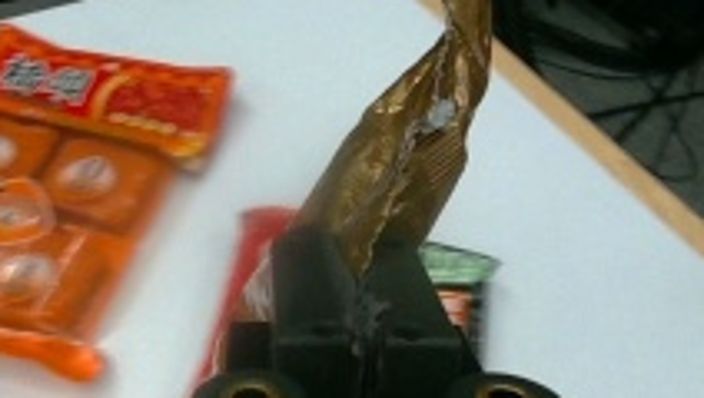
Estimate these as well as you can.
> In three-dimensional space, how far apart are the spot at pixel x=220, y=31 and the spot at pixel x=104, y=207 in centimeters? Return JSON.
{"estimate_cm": 21.2}
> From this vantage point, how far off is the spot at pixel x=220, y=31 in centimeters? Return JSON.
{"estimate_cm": 57.3}
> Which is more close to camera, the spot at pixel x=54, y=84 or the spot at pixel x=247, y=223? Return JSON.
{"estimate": "spot at pixel x=247, y=223"}
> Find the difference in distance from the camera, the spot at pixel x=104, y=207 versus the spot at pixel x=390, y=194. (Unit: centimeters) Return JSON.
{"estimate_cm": 29.8}
